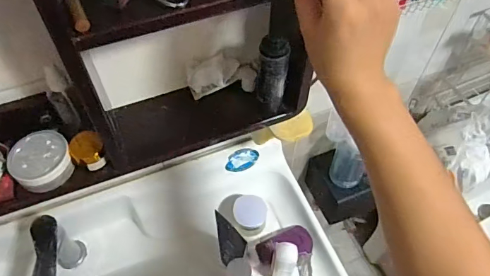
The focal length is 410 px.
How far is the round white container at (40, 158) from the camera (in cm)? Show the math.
Edges: (6, 164), (74, 164)
Real size ≈ 8.9 cm
Size in pixels = 74 - 6 = 68 px
Depth = focal length * real size / size in pixels = 410 * 8.9 / 68 = 53.7 cm
